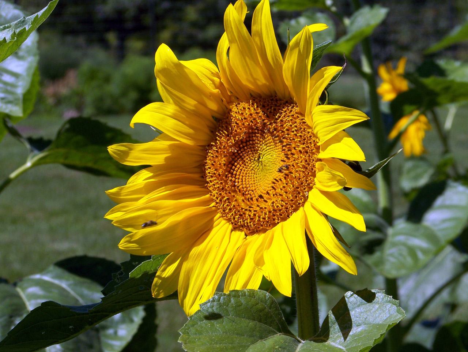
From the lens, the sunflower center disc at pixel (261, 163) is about 24.0 inches away.
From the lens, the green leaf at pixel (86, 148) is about 29.1 inches away.
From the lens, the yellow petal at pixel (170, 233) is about 22.2 inches away.
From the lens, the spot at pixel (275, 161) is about 23.5 inches away.
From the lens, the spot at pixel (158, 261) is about 22.2 inches away.
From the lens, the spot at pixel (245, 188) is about 23.9 inches away.
